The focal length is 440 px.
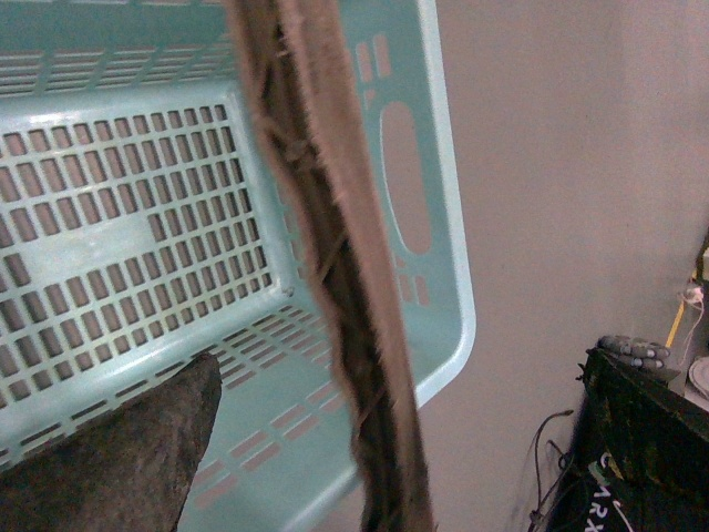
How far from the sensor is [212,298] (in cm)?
38.2

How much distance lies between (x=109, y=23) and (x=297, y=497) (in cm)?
25.7

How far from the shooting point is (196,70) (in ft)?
1.041

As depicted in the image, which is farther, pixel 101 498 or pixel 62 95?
pixel 62 95

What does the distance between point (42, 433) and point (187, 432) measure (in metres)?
0.290

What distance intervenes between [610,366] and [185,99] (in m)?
0.351

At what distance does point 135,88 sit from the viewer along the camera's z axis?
318 millimetres

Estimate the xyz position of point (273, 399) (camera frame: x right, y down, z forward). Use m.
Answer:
(-0.056, 0.087, 0.303)

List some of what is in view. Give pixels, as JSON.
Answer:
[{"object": "handle", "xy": [408, 177]}]

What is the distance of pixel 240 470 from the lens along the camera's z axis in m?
0.248

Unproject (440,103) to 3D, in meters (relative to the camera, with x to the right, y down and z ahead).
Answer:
(0.054, -0.106, 0.278)

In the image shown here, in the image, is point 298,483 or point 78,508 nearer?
point 78,508

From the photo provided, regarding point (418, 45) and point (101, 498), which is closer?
point (101, 498)

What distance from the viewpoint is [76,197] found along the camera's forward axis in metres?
0.309

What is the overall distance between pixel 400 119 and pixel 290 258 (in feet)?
0.579

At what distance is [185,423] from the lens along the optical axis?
0.081m

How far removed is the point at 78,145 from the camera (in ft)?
1.004

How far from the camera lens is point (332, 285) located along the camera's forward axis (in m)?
0.082
